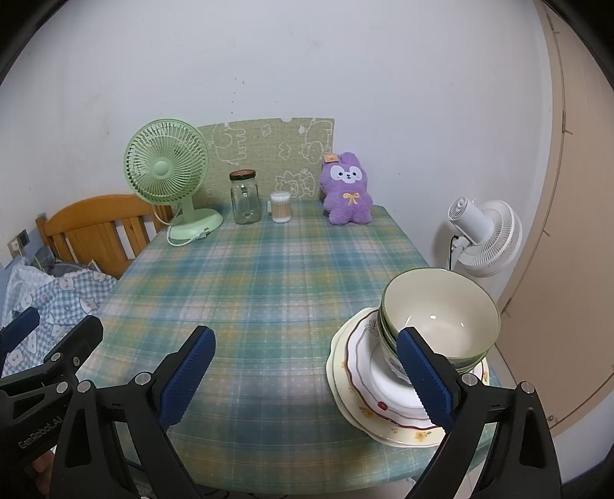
- If I drew a straight line from the cream flowered plate at (388, 432) to the white fan at (484, 230), how long would it be? No need to be exact.
- 709 millimetres
- Which is more close to camera, the white fan at (484, 230) or the cream flowered plate at (388, 432)?
- The cream flowered plate
- closer one? the surface at (175, 223) / the red-edged white plate at (365, 369)
- The red-edged white plate at (365, 369)
- How much more remote from the camera is the surface at (282, 225) than the surface at (363, 402)? No need to be exact.
- 432 millimetres
- Say which is nearer to the lens: the surface at (458, 345) or the surface at (185, 108).
- The surface at (458, 345)
- How far is the surface at (306, 118) from where the picture was taken? No need to be exact.
- 602 millimetres
- How far does the surface at (217, 355) lie from the point of view of this shot? No need to be exact.
- 301 millimetres
- Judging from the image, how far is the red-edged white plate at (365, 369) from the surface at (363, 402)? No need to be exact.
- 44 millimetres
